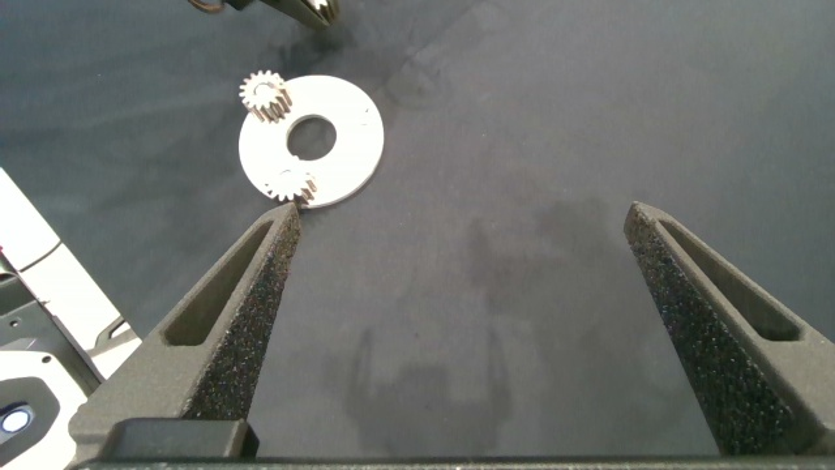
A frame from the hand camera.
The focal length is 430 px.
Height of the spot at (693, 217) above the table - 0 in.
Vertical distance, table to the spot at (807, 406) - 12 in.
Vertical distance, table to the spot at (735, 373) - 11 in.
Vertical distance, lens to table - 15 in.
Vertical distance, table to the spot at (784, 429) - 12 in.
